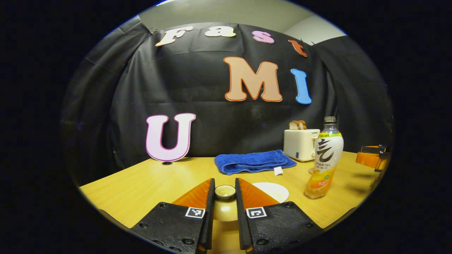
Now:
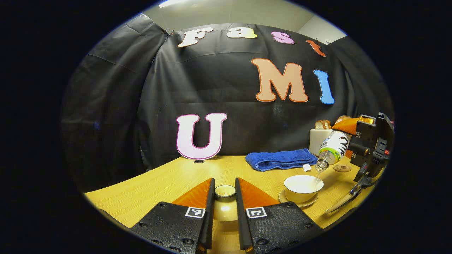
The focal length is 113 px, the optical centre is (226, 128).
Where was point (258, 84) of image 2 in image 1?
[228, 83]
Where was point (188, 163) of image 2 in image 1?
[156, 164]
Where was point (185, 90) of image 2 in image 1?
[156, 89]
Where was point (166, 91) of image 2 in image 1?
[138, 91]
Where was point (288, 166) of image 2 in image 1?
[257, 169]
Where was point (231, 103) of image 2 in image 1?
[200, 103]
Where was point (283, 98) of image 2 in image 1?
[254, 97]
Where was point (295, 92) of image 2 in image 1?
[268, 92]
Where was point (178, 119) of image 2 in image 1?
[147, 119]
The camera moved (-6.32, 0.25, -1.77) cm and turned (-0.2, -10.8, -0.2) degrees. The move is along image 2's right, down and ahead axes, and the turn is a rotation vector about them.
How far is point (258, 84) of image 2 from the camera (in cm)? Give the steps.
In image 1: (228, 83)
Lens distortion: too large to triangulate
Estimated depth ≈ 62.9 cm
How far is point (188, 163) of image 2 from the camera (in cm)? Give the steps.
In image 1: (156, 164)
Lens distortion: too large to triangulate
Estimated depth ≈ 54.6 cm
